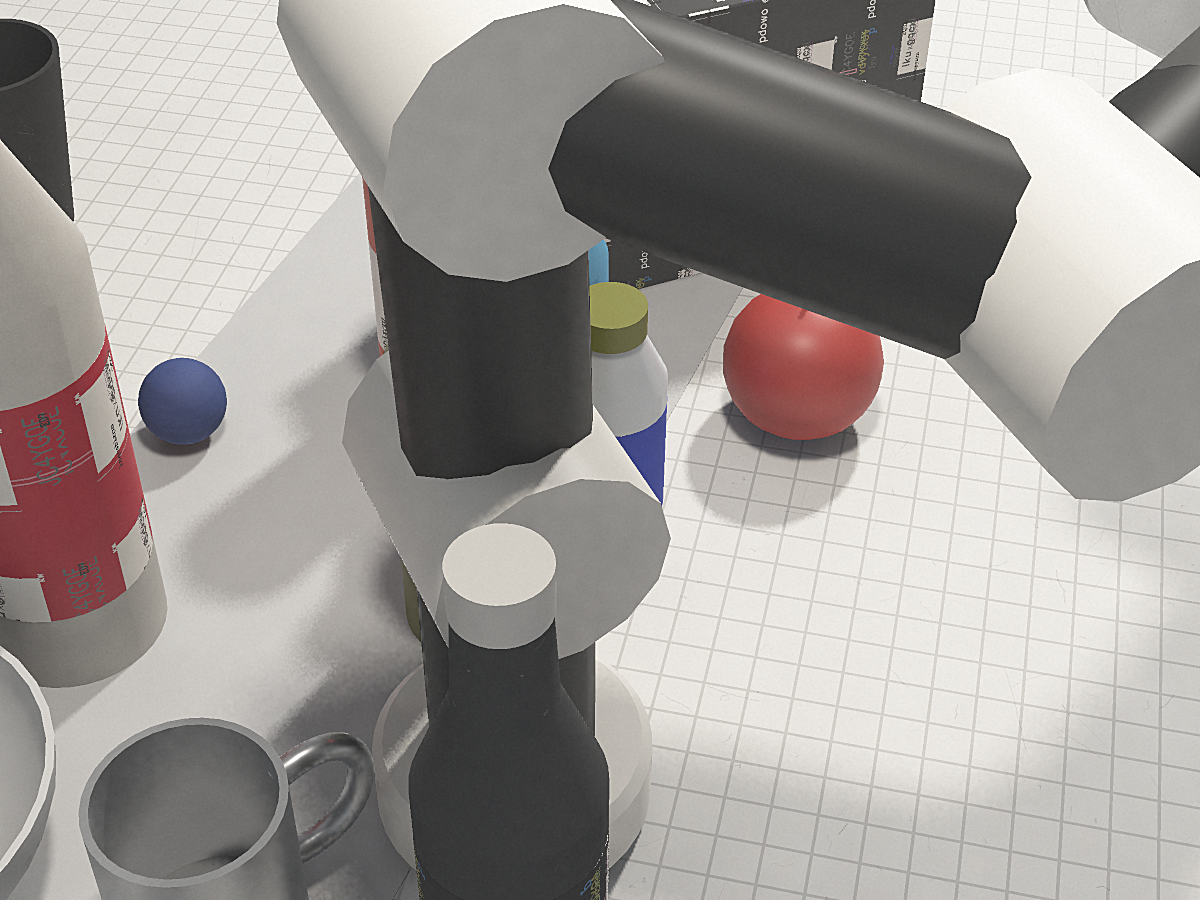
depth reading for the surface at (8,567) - 71 cm
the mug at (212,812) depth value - 67 cm
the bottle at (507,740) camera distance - 52 cm
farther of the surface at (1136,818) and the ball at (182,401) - The ball at (182,401)
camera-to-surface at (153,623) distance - 77 cm
